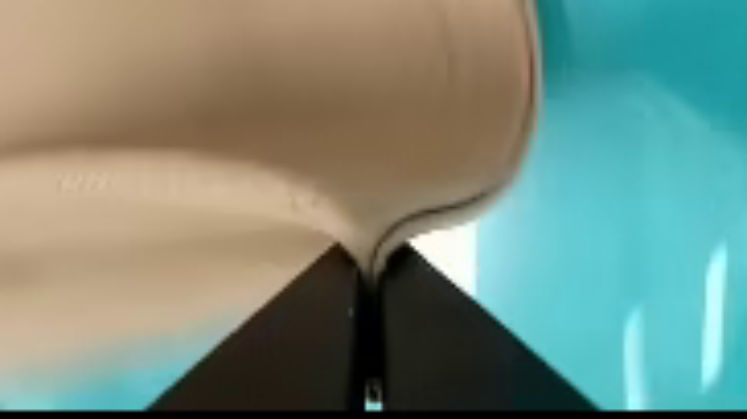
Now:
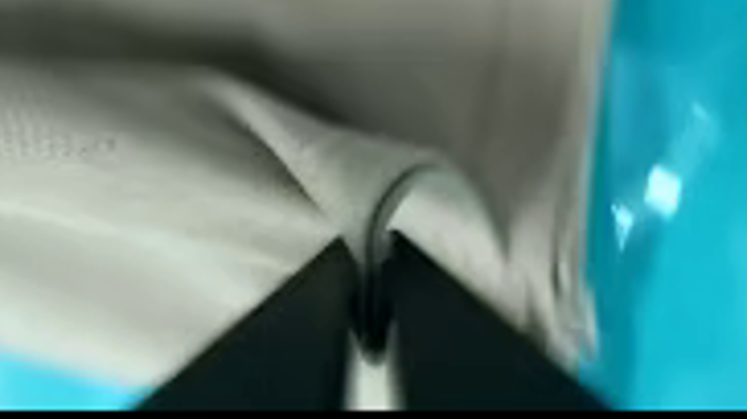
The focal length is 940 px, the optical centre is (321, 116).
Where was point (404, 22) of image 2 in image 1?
out of view
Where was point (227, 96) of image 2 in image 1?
out of view
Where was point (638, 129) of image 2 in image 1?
out of view
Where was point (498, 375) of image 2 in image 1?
on the gripper
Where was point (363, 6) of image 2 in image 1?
out of view
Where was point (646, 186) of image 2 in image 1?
out of view
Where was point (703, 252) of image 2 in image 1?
out of view
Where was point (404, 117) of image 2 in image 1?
out of view
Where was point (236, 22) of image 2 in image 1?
out of view
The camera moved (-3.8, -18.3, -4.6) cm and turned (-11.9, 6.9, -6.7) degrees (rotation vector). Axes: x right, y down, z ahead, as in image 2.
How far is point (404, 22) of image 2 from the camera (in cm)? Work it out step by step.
Same point in image 1: out of view, so can't triangulate
Estimated depth ≈ 23.1 cm
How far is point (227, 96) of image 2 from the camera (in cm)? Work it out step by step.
Same point in image 1: out of view, so can't triangulate
Estimated depth ≈ 24.0 cm
